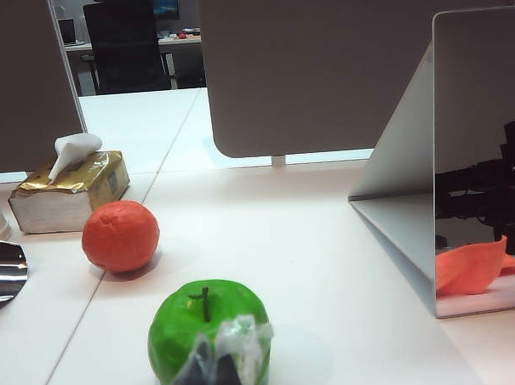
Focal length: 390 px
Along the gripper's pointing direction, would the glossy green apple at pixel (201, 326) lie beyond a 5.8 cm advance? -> Yes
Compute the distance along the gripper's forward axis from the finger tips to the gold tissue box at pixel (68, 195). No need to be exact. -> ~34 cm
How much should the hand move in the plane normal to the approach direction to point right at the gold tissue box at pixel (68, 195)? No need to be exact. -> 21 cm to the left and 14 cm down
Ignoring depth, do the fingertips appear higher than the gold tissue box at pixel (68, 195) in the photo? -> No
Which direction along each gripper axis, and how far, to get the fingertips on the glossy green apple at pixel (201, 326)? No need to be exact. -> 2 cm to the left, 10 cm down and 11 cm forward
